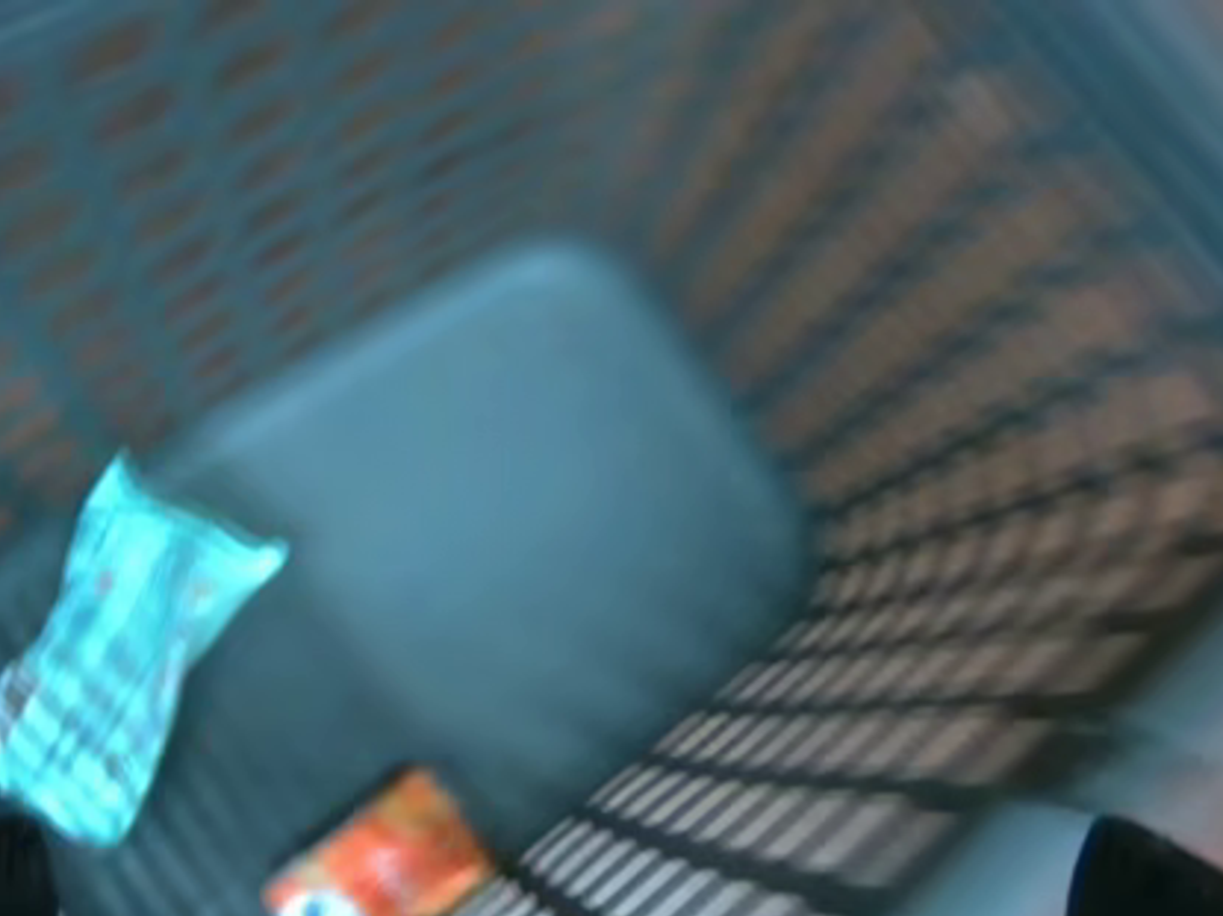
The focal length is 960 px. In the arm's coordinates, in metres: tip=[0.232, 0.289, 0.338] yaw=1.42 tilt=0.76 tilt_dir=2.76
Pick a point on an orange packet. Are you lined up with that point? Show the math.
Orange packet: at (396, 870)
Going straight down, the gripper lands at: (378, 823)
Error right in the image ≈ 0.008 m
Error up in the image ≈ -0.018 m
Image right, in the arm's axes = (cos(yaw), sin(yaw)) = (cos(1.42), sin(1.42)) = (0.150, 0.989)
Image up, in the arm's axes = (-sin(yaw), cos(yaw)) = (-0.989, 0.150)
Move = error right × image right + error up × image up = 0.008 × (0.150, 0.989) + (-0.018) × (-0.989, 0.150) = (0.019, 0.005) m
Goal = tip + move = (0.232, 0.289) + (0.019, 0.005) = (0.251, 0.294) m
Length of the move = √(0.019² + 0.005²) = 0.01965 m
Lined up (within 0.02 m)? 0.01965 < 0.02, so yes
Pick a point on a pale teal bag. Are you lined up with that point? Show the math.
Pale teal bag: at (66, 723)
Going straight down, the gripper lands at: (378, 823)
Error right in the image ≈ -0.119 m
Error up in the image ≈ 0.035 m
Image right, in the arm's axes = (cos(yaw), sin(yaw)) = (cos(1.42), sin(1.42)) = (0.150, 0.989)
Image up, in the arm's axes = (-sin(yaw), cos(yaw)) = (-0.989, 0.150)
Move = error right × image right + error up × image up = -0.119 × (0.150, 0.989) + 0.035 × (-0.989, 0.150) = (-0.052, -0.112) m
Goal = tip + move = (0.232, 0.289) + (-0.052, -0.112) = (0.180, 0.177) m
Length of the move = √((-0.052)² + (-0.112)²) = 0.123 m
Lined up (within 0.02 m)? 0.123 ≥ 0.02, so no
